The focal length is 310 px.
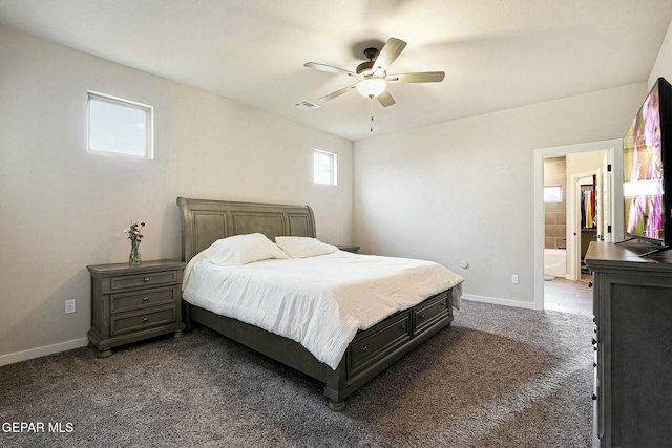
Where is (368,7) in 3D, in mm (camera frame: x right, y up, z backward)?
(237, 1601, -2273)

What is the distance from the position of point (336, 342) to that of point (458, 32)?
103 inches

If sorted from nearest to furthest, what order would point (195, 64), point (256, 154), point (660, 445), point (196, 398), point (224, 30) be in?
1. point (660, 445)
2. point (196, 398)
3. point (224, 30)
4. point (195, 64)
5. point (256, 154)

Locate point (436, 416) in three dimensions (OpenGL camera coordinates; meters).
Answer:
(0.61, -1.16, -1.86)

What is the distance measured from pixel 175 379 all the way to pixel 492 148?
469 centimetres

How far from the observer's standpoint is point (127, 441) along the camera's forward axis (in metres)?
1.65

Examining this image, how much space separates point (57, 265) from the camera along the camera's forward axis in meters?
2.78

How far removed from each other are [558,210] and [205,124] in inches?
284

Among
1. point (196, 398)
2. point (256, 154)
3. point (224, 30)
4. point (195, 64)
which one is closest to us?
point (196, 398)

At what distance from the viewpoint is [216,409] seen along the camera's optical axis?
194 centimetres

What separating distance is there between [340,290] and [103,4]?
2706 mm

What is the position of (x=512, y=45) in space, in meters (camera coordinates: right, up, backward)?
(1.59, 1.60, -2.76)

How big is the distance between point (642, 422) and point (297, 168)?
4514mm

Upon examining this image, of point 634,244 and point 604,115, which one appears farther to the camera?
point 604,115

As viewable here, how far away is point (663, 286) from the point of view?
4.03 ft

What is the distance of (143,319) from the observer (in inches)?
115

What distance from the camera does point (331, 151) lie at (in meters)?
5.61

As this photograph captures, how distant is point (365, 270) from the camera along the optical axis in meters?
2.80

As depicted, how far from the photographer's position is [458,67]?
125 inches

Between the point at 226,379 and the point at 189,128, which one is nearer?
the point at 226,379

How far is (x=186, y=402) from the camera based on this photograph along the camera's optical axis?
2016 millimetres

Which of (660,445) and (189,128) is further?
(189,128)

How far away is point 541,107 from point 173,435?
513 cm
